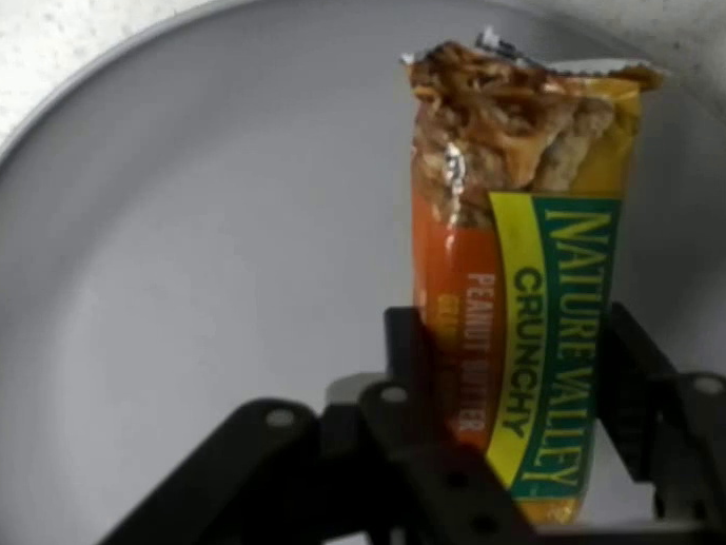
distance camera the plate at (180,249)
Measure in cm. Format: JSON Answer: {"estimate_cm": 22.3}
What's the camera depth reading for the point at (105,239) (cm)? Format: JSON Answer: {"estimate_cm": 22.2}
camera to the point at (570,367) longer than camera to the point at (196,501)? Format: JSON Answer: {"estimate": true}
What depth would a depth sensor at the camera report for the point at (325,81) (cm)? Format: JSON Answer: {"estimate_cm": 20.3}
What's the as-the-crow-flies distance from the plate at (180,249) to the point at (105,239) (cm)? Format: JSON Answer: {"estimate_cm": 2.1}
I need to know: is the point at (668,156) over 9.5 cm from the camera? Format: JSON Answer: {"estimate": true}
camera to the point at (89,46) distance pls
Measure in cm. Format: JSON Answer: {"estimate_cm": 20.8}
